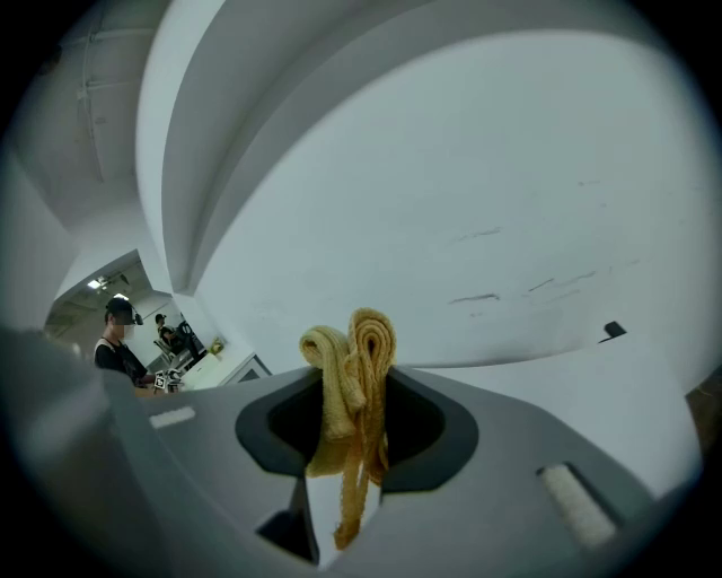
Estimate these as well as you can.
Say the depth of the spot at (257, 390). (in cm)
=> 6.3 centimetres.
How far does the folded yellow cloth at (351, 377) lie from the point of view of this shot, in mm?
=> 86 millimetres.
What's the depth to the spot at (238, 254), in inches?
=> 19.5 inches.
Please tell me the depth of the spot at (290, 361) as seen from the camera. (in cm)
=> 70.2 centimetres.
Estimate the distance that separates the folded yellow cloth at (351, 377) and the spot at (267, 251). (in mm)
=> 424 millimetres.
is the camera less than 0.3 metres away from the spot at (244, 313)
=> No.
